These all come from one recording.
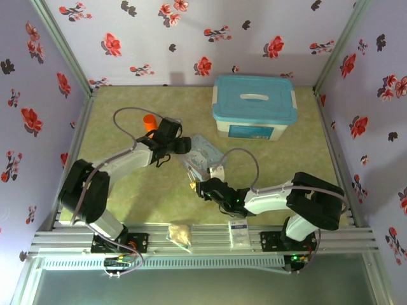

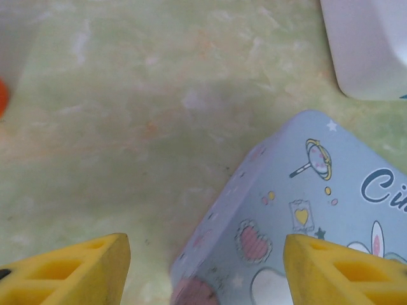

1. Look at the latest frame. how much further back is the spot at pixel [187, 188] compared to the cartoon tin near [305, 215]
Looks like 2.7 inches.
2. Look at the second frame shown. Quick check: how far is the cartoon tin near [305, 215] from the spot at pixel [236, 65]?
approx 5.8 inches
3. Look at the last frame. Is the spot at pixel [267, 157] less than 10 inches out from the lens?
Yes.
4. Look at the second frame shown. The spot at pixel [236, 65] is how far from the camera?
About 8.6 inches.
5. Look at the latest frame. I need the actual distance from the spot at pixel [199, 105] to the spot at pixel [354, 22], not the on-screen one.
It comes to 5.6 inches.
